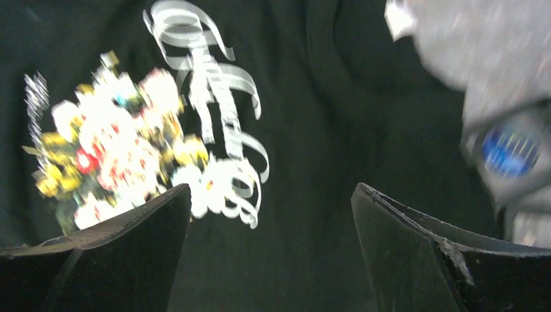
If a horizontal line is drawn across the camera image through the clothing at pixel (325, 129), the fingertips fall below it.
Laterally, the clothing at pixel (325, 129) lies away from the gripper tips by 5.0 centimetres to the right.
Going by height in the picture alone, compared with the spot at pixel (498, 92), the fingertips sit lower.
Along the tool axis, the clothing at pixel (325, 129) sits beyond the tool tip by 10.7 centimetres.
